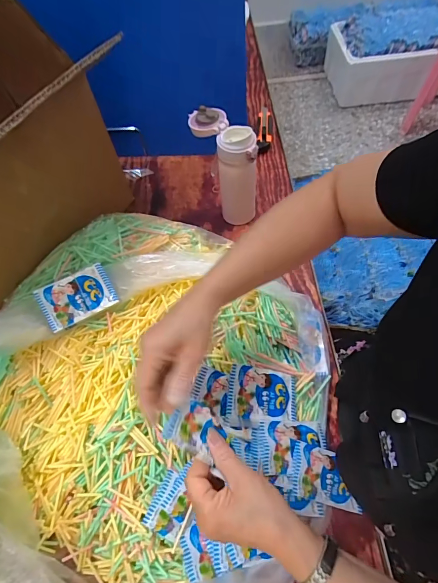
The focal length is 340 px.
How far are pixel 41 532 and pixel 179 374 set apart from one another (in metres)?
0.310

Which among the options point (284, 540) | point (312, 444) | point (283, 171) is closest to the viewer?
point (284, 540)

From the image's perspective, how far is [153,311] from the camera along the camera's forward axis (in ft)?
1.788

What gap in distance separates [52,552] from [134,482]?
0.137 meters

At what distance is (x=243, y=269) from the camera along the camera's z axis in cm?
36.2

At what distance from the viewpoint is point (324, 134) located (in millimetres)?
1871

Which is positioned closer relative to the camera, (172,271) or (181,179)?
(172,271)

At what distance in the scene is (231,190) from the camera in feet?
2.128

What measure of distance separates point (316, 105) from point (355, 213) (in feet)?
6.804

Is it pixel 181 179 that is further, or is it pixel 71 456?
pixel 181 179

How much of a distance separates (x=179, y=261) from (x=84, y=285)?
15.4 cm

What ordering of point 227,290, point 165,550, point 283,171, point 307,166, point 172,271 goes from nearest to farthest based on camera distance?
1. point 227,290
2. point 165,550
3. point 172,271
4. point 283,171
5. point 307,166

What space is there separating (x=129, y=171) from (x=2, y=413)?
1.913ft

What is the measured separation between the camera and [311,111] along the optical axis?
206.1 centimetres

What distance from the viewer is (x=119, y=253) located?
56.8cm

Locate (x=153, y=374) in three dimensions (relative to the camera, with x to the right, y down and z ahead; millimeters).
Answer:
(-63, 81, 331)

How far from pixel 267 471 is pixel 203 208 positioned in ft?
1.736

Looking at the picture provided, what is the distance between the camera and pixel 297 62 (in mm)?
2338

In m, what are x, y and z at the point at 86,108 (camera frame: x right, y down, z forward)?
(-0.222, -0.304, 0.592)

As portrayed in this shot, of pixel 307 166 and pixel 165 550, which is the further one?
pixel 307 166

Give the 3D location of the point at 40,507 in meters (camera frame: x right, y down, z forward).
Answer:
(-0.233, 0.284, 0.437)

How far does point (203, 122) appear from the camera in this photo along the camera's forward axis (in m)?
0.598

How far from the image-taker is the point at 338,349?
0.601m
